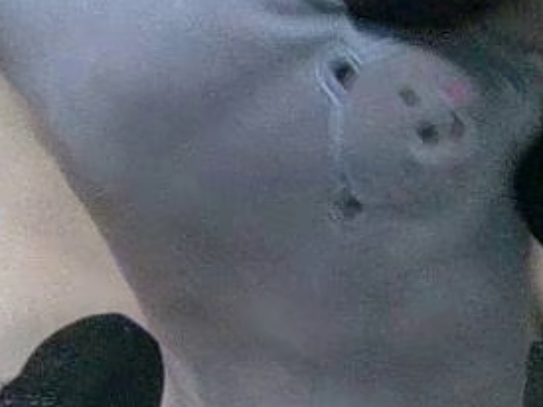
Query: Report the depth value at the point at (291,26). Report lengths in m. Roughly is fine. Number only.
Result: 0.31
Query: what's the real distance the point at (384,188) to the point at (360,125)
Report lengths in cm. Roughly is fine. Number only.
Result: 3
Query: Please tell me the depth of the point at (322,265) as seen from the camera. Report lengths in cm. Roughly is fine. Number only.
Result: 38
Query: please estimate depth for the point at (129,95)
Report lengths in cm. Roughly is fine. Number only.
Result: 33
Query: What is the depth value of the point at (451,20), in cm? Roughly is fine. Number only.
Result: 31
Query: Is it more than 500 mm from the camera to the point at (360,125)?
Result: no
